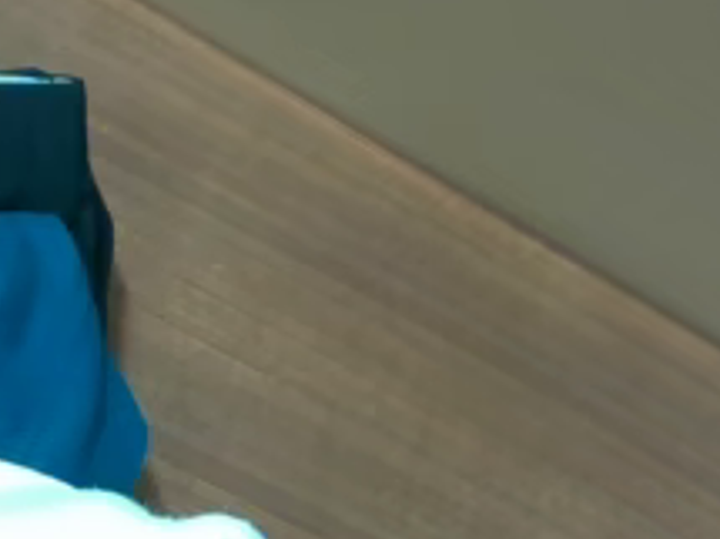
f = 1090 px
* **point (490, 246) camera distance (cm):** 67
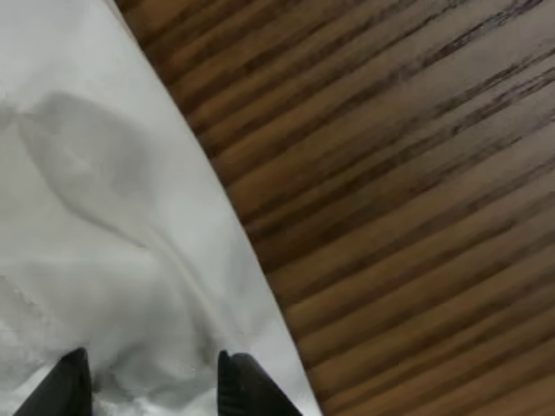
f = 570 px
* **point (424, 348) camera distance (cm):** 12
